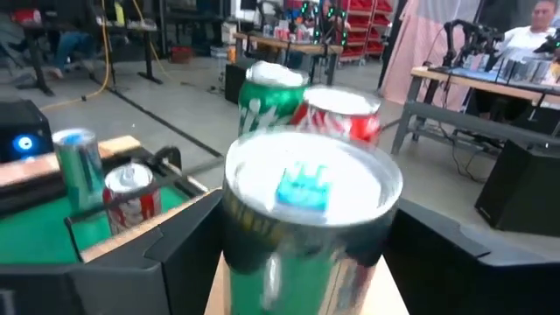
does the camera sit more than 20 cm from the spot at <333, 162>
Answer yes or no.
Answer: No.
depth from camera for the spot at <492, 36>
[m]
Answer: That's 2.291 m.
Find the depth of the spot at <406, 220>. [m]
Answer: It's about 0.082 m away.
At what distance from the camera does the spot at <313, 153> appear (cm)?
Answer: I'd say 9.2 cm.
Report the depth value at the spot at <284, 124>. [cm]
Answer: The spot at <284, 124> sits about 23.5 cm away.
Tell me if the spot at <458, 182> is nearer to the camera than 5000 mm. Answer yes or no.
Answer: Yes.
